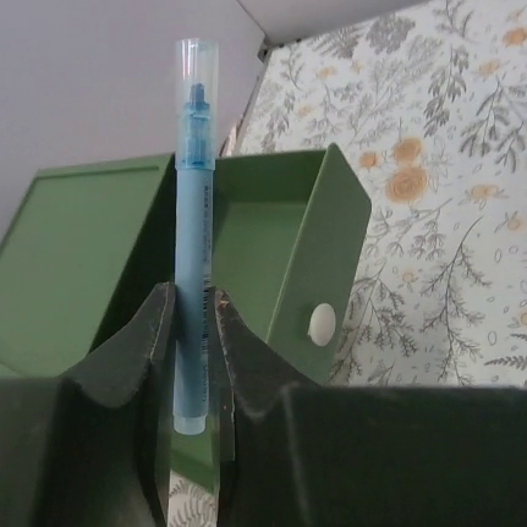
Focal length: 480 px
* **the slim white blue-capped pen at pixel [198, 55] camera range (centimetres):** 14.1
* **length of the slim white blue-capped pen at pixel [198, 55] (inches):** 4.6
